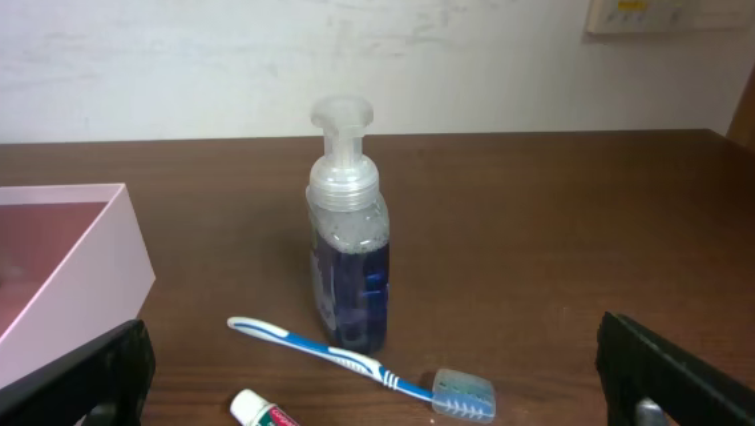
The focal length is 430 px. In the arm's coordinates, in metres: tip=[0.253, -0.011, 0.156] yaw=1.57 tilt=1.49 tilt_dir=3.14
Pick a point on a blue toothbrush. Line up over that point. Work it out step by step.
Blue toothbrush: at (461, 398)
Spot straight below the gripper: below the picture
Error right in the picture ≈ 0.058 m
Error up in the picture ≈ 0.092 m
Picture right, in the arm's axes = (cos(yaw), sin(yaw)) = (cos(1.57), sin(1.57)) = (0.001, 1.000)
Picture up, in the arm's axes = (-sin(yaw), cos(yaw)) = (-1.000, 0.001)
Move = error right · picture right + error up · picture up = 0.058 · (0.001, 1.000) + 0.092 · (-1.000, 0.001) = (-0.092, 0.058) m
Goal = tip + move = (0.253, -0.011) + (-0.092, 0.058) = (0.161, 0.047) m
Length of the move = √((-0.092)² + 0.058²) = 0.109 m
Lined up already (within 0.02 m)? 0.109 ≥ 0.02, so no
